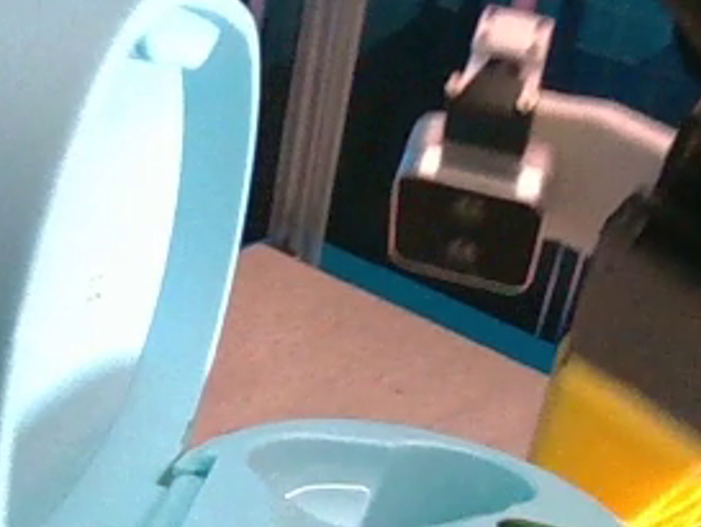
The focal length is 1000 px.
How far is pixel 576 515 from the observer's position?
8.0cm

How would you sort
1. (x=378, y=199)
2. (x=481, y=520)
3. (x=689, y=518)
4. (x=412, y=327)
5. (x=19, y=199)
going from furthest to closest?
(x=378, y=199), (x=412, y=327), (x=689, y=518), (x=481, y=520), (x=19, y=199)

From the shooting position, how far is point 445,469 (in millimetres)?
89

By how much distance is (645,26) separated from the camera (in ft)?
2.384

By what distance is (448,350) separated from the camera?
2.532ft

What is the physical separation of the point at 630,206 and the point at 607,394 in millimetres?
54

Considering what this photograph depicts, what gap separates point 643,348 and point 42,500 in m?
0.155

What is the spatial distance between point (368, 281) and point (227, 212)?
0.828 m

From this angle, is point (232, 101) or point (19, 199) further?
point (232, 101)

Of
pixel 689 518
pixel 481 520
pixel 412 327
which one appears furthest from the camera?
pixel 412 327

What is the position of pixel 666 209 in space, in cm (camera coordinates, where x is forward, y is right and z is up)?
(23.0, 7.4, 1.3)

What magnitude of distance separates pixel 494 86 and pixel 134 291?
7.35 inches

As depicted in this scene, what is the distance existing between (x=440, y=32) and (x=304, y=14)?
122mm

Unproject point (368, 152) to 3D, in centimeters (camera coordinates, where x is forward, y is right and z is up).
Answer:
(90.0, 1.7, 9.9)

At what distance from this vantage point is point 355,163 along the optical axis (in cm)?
91.1

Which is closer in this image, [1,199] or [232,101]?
[1,199]

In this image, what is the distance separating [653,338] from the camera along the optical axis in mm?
207

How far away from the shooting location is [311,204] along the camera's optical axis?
927 millimetres

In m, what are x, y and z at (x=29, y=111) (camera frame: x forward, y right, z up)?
(0.047, -0.015, 0.007)

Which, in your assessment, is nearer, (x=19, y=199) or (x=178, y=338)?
(x=19, y=199)

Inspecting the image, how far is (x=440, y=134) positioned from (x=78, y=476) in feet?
0.647

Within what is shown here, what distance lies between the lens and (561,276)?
813 millimetres

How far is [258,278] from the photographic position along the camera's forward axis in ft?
2.729
